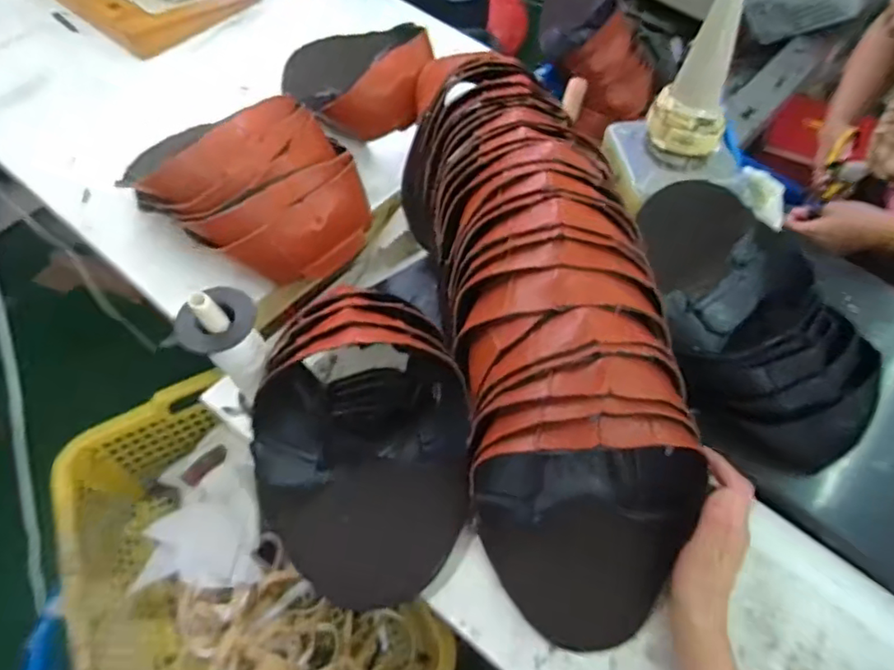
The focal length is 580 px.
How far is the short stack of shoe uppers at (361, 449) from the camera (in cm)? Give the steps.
Edges: (361, 288), (361, 610)
True size ≈ 27.7 cm
Size in the image = 610 - 288 = 322 px
Depth = focal length · true size / size in the image = 580 · 27.7 / 322 = 49.9 cm
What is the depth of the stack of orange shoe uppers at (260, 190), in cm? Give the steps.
Edges: (171, 135), (362, 250)
True size ≈ 21.9 cm
Size in the image = √((362 - 171)² + (250 - 135)²) = 223 px
Depth = focal length · true size / size in the image = 580 · 21.9 / 223 = 57.0 cm
